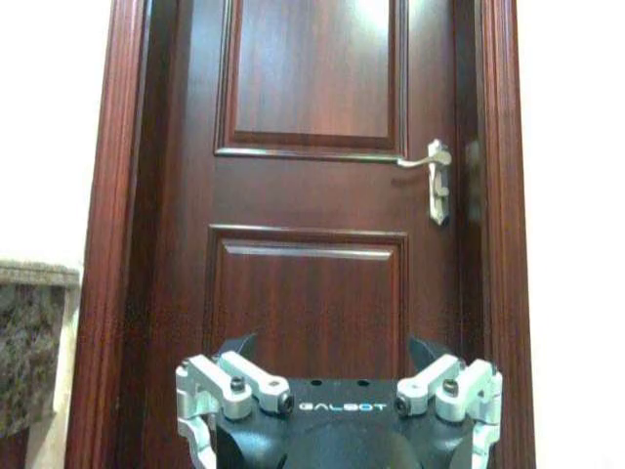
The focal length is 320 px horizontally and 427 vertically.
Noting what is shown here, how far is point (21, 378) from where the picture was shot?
0.488 meters

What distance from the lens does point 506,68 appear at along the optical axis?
629 mm

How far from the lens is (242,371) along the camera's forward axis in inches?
5.49

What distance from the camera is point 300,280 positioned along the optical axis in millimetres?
698

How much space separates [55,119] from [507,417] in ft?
3.161

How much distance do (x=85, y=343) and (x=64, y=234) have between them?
0.524 feet

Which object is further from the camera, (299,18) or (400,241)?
(299,18)

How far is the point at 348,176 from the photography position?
723 millimetres

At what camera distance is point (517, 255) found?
0.582 metres

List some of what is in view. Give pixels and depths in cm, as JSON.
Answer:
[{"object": "dark door", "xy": [323, 194], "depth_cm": 71.8}]

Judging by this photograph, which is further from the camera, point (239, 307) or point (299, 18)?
point (299, 18)

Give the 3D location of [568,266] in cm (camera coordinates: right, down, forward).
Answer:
(48.1, 3.9, 60.1)

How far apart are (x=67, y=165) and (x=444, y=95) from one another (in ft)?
2.680

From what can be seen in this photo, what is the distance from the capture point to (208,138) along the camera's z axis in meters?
0.731

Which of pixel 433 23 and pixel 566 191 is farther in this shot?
pixel 433 23

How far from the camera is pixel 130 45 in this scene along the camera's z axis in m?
0.633

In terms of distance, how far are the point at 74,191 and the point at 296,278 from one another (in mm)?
452

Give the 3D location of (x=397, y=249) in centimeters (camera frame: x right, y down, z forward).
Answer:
(17.8, 1.8, 70.5)
